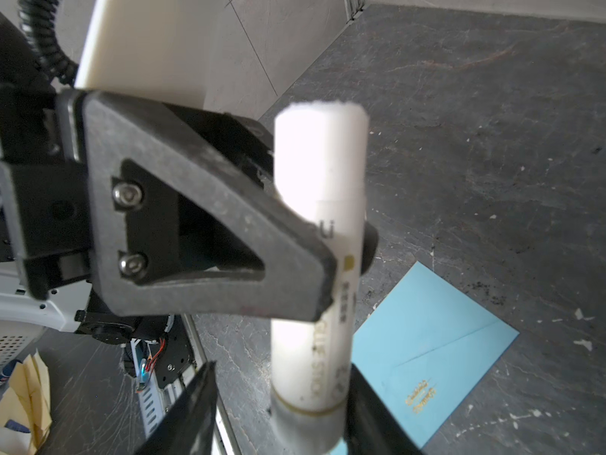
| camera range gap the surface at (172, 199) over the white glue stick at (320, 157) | 2.4 cm |
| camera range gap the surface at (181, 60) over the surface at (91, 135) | 3.1 cm |
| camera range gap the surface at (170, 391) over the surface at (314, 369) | 30.9 cm |
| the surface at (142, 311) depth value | 7.9 cm |
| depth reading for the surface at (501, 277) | 29.6 cm |
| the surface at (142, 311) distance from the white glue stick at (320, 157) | 7.2 cm |
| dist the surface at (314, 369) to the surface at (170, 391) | 42.6 cm |
